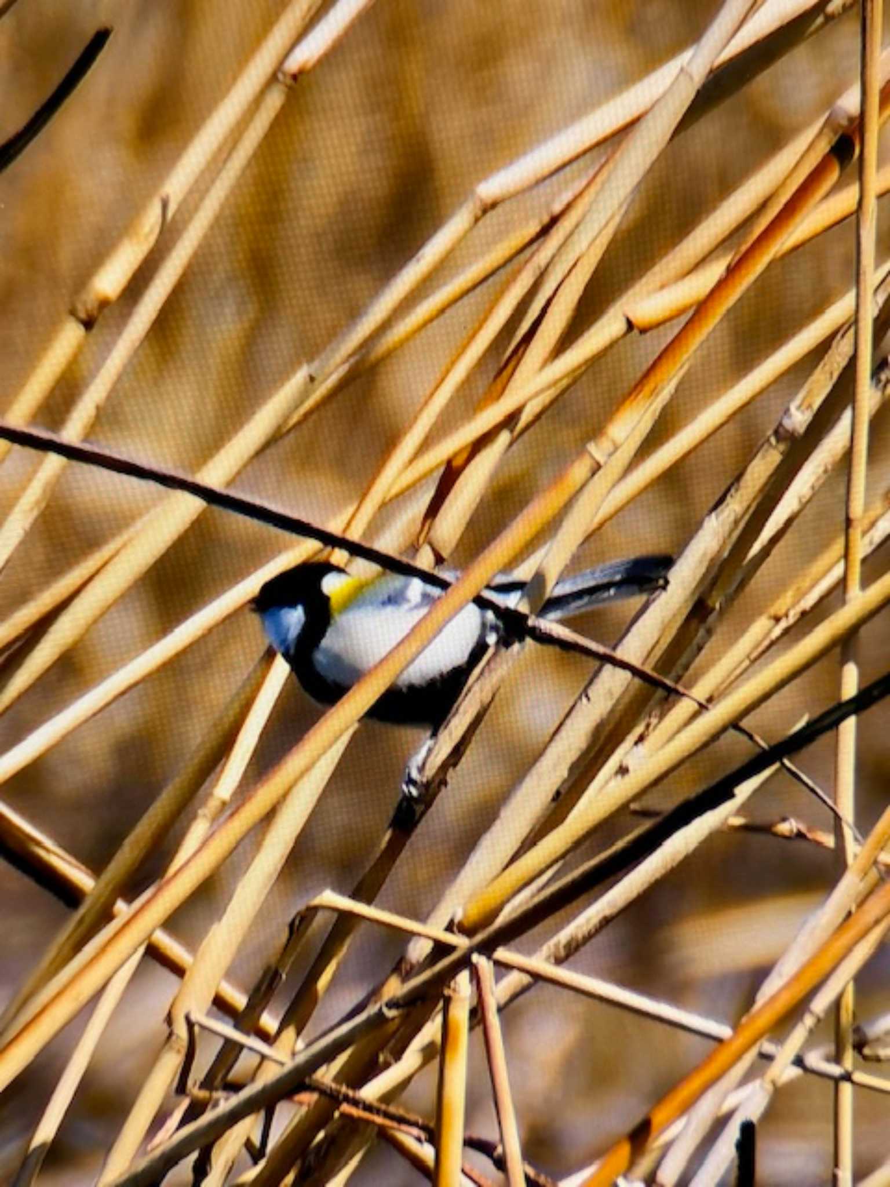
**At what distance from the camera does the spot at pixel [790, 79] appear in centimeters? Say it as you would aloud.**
sixty-six centimetres

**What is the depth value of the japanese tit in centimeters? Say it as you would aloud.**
fifty-eight centimetres

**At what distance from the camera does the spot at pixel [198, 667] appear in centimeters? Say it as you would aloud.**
sixty-eight centimetres

